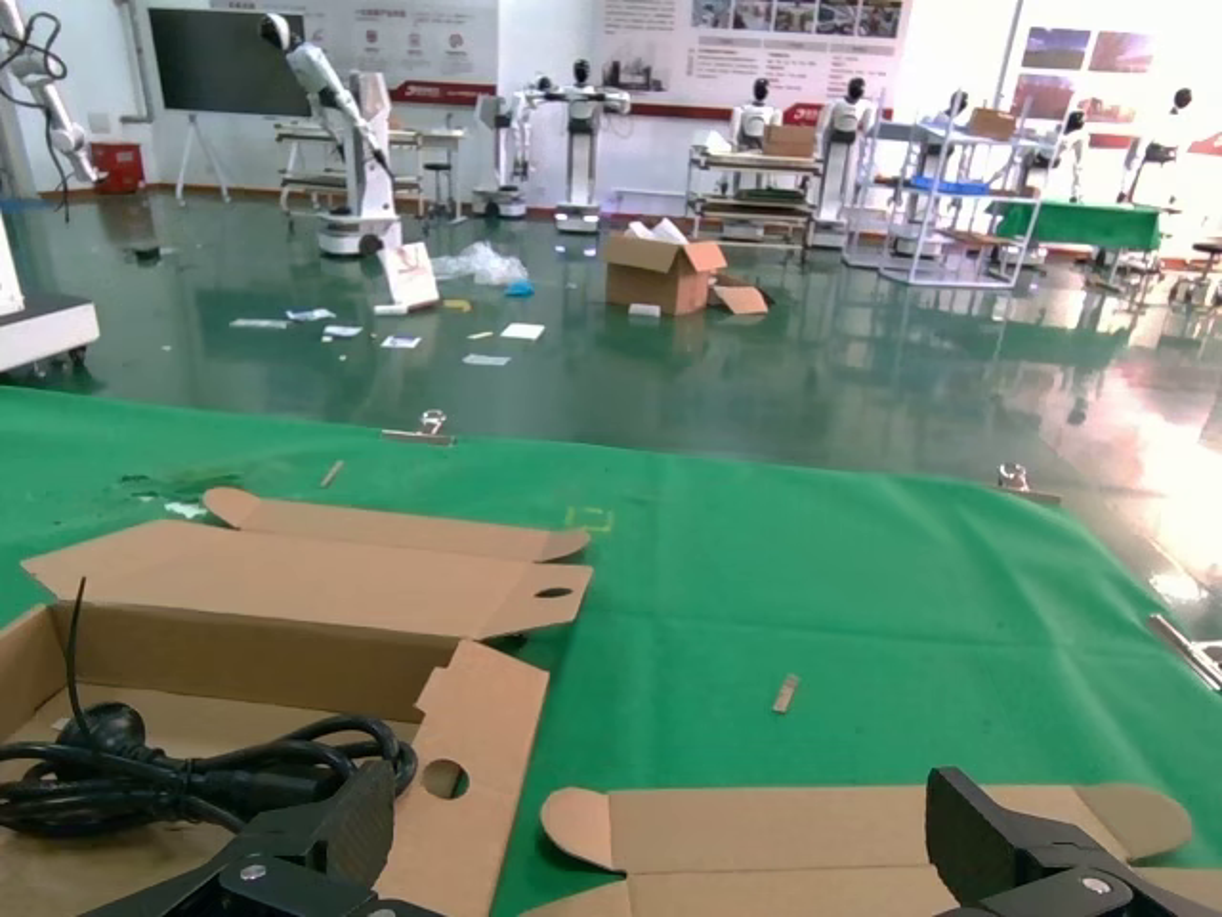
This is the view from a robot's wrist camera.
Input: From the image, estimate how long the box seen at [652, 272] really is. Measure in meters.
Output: 0.56
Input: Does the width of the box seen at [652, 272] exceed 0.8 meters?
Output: No.
